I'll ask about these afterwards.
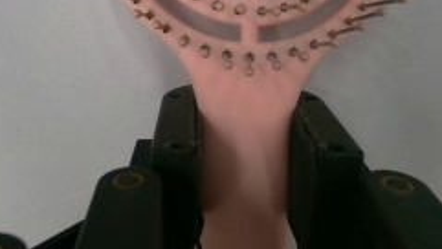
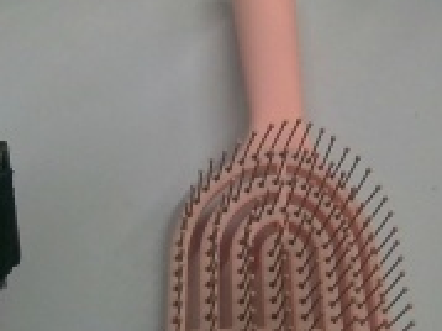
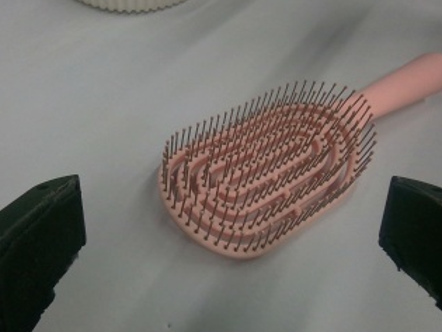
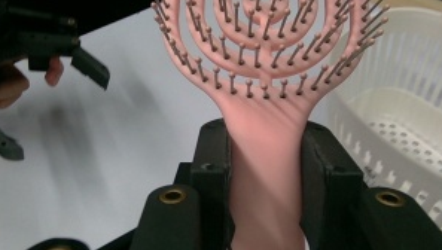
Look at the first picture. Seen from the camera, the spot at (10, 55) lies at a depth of 104 millimeters.
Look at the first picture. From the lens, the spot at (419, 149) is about 114 millimeters away.
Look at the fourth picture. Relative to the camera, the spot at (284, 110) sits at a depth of 75 millimeters.
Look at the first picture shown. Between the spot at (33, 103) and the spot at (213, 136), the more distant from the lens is the spot at (33, 103).
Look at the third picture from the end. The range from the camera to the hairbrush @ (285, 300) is 166 millimeters.
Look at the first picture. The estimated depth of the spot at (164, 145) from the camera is 68 millimeters.
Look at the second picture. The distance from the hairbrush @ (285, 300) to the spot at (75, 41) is 142 millimeters.
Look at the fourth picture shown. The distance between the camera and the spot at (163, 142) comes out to 319 millimeters.
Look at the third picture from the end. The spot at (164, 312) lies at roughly 173 millimeters from the camera.
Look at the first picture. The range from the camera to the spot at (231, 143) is 75 millimeters.
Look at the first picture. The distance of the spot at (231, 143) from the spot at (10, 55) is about 70 millimeters.
